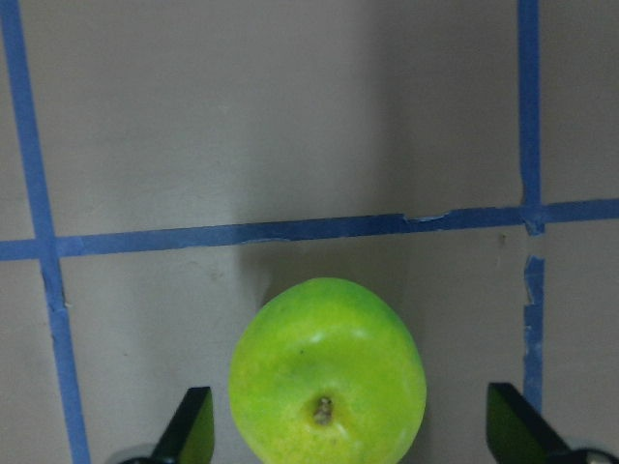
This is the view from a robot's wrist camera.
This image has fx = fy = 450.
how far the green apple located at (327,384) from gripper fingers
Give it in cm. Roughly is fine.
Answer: The gap between the jaw tips and the green apple located at (327,384) is about 1cm.
